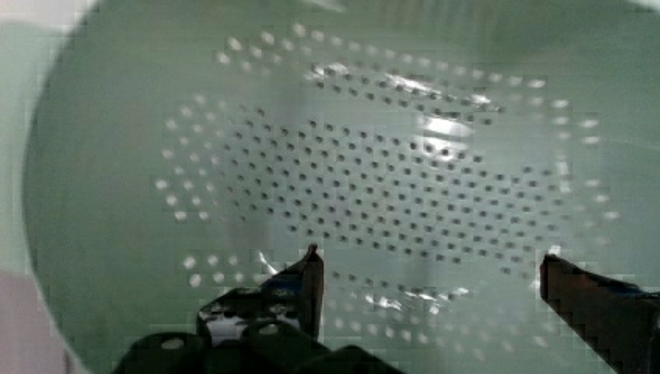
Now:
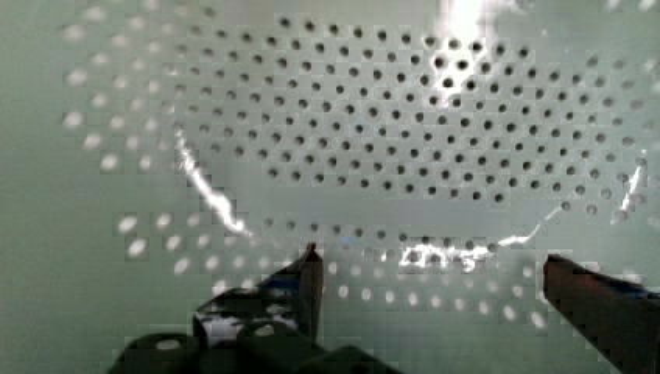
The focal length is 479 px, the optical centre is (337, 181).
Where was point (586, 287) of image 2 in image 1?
on the gripper
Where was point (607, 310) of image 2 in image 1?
on the gripper
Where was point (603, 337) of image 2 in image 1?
on the gripper
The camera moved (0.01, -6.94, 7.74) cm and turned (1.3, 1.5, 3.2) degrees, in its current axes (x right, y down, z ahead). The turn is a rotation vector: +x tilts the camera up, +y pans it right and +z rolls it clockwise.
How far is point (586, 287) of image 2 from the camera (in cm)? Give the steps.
Match in image 1: it moves with the camera, so can't triangulate
Depth by eye ≈ 14.5 cm
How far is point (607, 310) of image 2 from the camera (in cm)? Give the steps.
Match in image 1: it moves with the camera, so can't triangulate
Depth by eye ≈ 13.4 cm
